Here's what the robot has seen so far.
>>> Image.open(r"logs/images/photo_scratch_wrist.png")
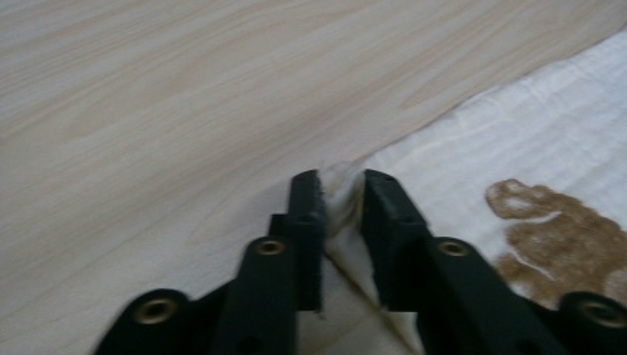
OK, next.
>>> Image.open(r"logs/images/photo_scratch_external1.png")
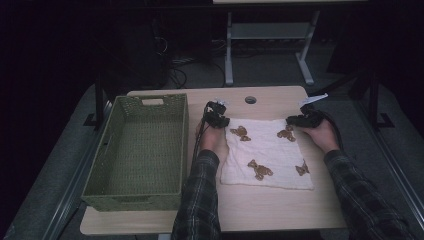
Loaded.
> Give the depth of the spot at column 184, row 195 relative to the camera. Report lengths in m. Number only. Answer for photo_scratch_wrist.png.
0.119
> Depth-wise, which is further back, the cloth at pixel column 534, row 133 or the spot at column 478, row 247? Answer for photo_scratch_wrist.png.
cloth at pixel column 534, row 133
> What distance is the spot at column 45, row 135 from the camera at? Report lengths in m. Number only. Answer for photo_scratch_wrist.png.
0.130
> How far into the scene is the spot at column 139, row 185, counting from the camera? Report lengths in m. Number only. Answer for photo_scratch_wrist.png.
0.120
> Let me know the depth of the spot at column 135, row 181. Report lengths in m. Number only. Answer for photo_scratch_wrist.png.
0.121
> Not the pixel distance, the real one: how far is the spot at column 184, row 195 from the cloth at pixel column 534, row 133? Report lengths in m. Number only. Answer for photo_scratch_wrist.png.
0.133
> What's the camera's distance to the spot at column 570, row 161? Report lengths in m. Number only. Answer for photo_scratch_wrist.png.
0.111
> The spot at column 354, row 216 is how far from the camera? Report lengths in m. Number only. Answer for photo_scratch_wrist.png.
0.099
